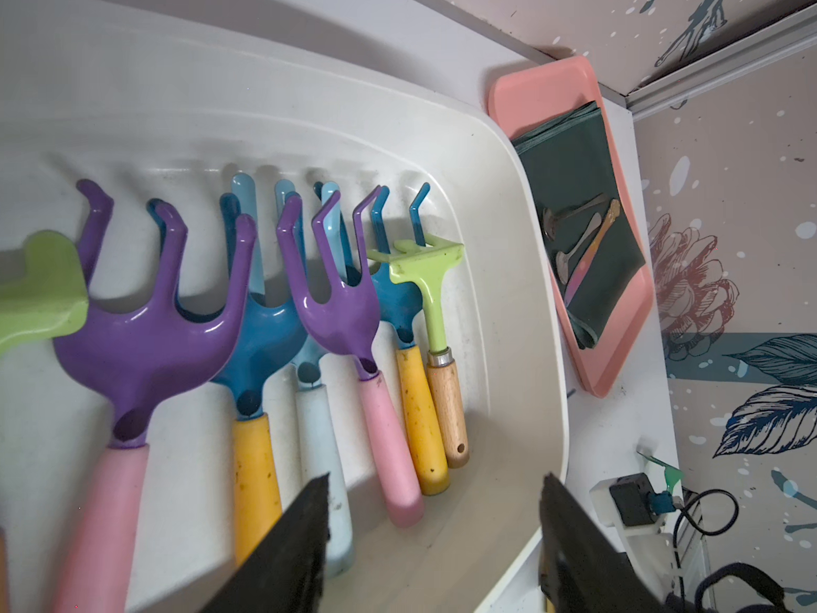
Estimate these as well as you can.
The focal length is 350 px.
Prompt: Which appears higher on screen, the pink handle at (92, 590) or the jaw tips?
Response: the jaw tips

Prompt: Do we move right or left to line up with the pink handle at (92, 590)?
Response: left

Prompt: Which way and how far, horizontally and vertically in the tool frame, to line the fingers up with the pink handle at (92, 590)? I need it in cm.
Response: left: 13.6, then down: 7.4

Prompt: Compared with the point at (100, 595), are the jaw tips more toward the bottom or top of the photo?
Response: top

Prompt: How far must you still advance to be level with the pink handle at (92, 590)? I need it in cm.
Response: 1.2

